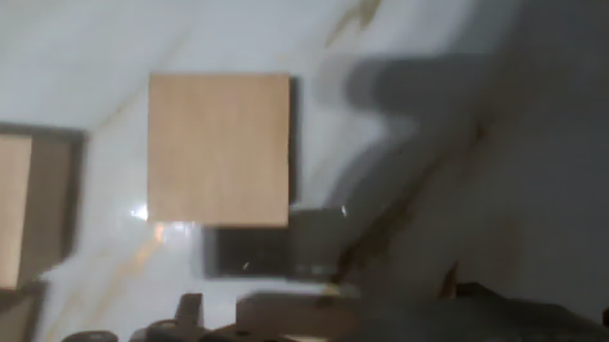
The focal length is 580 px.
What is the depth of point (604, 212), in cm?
28.5
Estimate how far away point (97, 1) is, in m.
0.296
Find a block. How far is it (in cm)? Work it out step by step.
Pixel: (218, 113)
Edges: (218, 75), (218, 224)
Size in pixels = 224 - 75 = 149 px
True size: about 6.0 cm
Depth = focal length * true size / size in pixels = 580 * 6.0 / 149 = 23.4 cm
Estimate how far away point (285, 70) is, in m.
0.292
